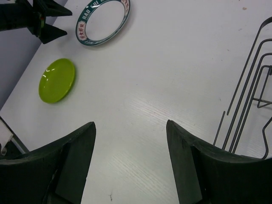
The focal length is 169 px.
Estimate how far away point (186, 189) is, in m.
0.092
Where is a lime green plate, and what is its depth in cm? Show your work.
Pixel: (56, 80)
Endpoints: (44, 101), (69, 60)
Span in pixels = sqrt((69 - 44)^2 + (101 - 60)^2) = 48 px
Real span ≈ 14.9 cm
Depth = focal length * real span / span in pixels = 169 * 14.9 / 48 = 52.5 cm
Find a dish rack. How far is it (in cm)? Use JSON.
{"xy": [238, 127], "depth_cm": 28.6}
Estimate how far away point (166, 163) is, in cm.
32.0
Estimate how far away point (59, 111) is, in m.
0.489
